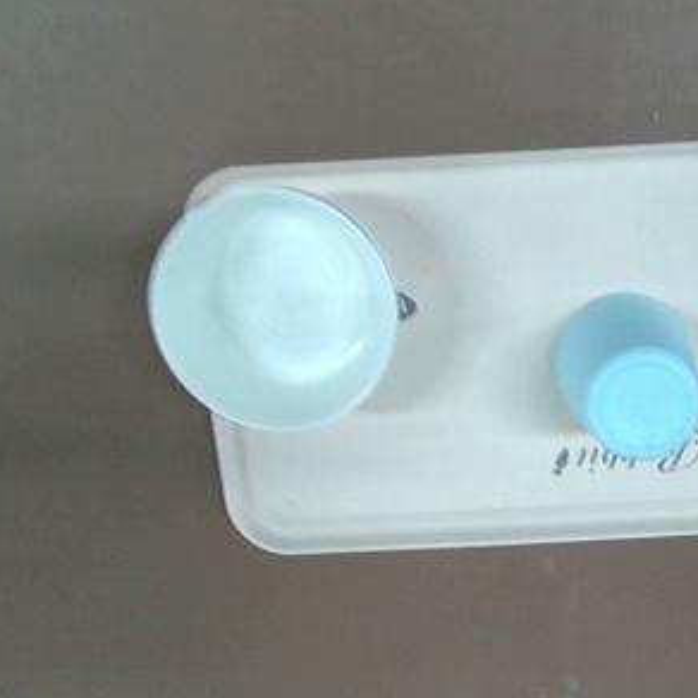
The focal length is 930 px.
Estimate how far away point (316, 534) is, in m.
0.55
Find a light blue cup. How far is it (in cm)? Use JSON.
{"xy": [625, 366], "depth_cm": 42.7}
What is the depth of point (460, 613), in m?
0.56
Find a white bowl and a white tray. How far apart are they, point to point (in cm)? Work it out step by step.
White bowl: pixel (273, 304), depth ≈ 48.3 cm
White tray: pixel (464, 450), depth ≈ 53.0 cm
Difference in the image plane ≈ 12.5 cm
Depth difference = 53.0 - 48.3 = 4.7 cm
Distance = √(difference in the image plane² + depth difference²) = √(12.5² + 4.7²) = 13.4 cm
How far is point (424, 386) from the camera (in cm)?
51.8
